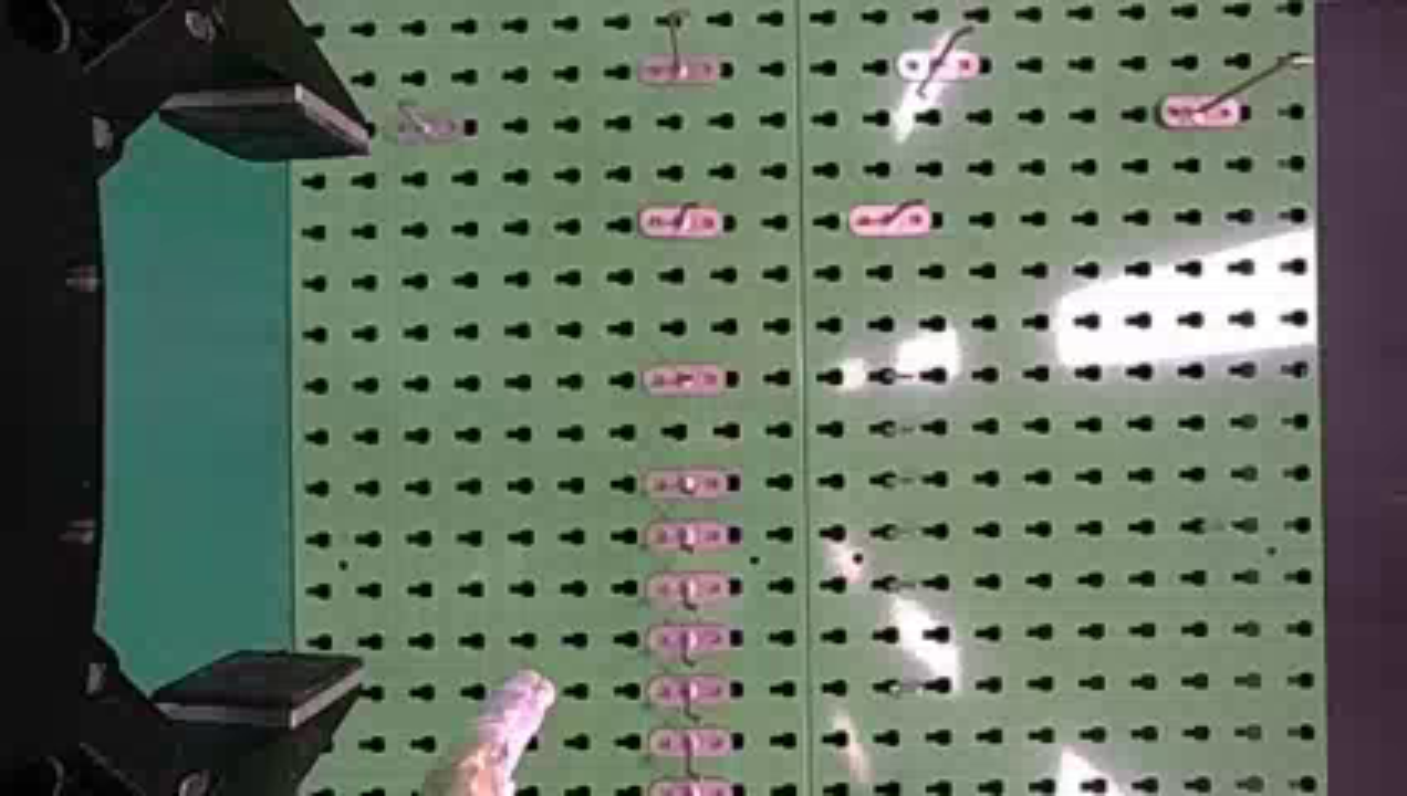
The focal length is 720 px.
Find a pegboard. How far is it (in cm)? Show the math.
Pixel: (1000, 429)
Edge pixels: (296, 398), (1315, 398)
Apparent size = 1315 - 296 = 1019 px
Physical size ≈ 98.6 cm
Distance from the camera = focal length * physical size / apparent size = 720 * 98.6 / 1019 = 69.7 cm
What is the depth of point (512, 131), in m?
0.71
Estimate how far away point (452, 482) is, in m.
0.69
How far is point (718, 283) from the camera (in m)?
0.69
